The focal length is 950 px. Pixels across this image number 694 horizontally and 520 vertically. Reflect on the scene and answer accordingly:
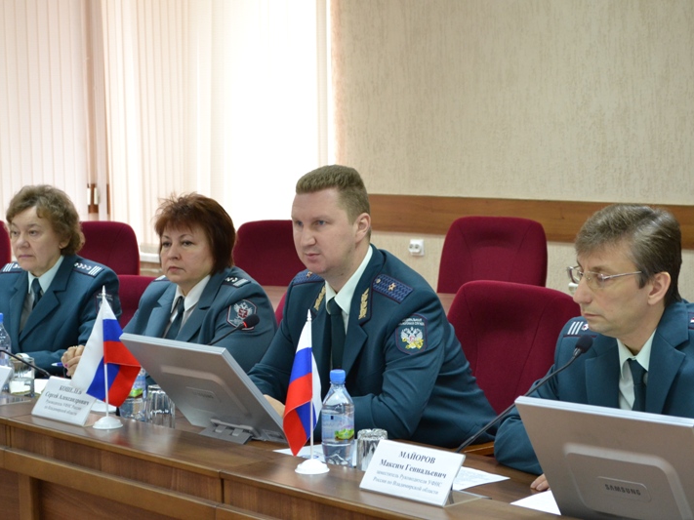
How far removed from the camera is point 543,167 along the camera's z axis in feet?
17.8

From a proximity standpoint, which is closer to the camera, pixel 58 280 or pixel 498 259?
pixel 58 280

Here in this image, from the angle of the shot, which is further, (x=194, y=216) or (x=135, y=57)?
(x=135, y=57)

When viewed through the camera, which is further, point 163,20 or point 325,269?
point 163,20

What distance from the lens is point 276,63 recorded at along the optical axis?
20.7ft

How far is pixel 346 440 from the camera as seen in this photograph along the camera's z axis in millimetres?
2064

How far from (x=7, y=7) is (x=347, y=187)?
16.3ft

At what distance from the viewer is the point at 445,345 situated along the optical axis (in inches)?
97.9

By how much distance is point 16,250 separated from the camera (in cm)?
356

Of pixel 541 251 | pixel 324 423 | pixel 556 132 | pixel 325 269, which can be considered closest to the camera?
pixel 324 423

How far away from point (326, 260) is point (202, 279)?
70cm

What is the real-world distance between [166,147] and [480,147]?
2333 millimetres

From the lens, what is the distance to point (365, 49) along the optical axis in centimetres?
618

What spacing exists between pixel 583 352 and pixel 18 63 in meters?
5.68

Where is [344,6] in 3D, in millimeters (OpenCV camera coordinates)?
(-19, -1677, 6250)

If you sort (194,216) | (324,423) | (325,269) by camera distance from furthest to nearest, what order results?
(194,216), (325,269), (324,423)

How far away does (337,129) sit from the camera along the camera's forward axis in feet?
21.0

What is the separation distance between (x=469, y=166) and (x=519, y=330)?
306 cm

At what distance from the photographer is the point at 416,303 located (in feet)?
8.03

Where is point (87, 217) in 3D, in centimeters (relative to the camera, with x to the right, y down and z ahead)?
(-195, -32, 708)

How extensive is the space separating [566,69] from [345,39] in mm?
1631

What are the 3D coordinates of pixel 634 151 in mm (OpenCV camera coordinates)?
(1544, -581, 5079)

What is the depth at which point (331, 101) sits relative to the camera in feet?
21.0
